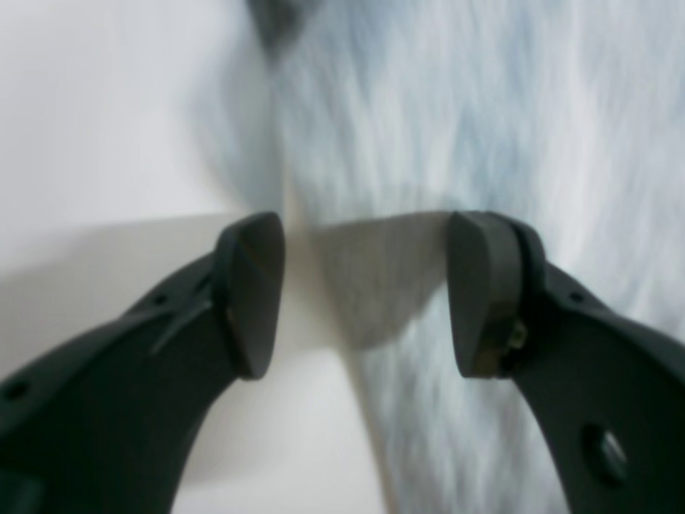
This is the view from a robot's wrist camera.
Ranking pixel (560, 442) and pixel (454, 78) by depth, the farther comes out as pixel (454, 78).
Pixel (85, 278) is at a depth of 5.2 inches.
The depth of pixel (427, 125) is 5.0 inches.
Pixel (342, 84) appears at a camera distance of 4.9 inches.
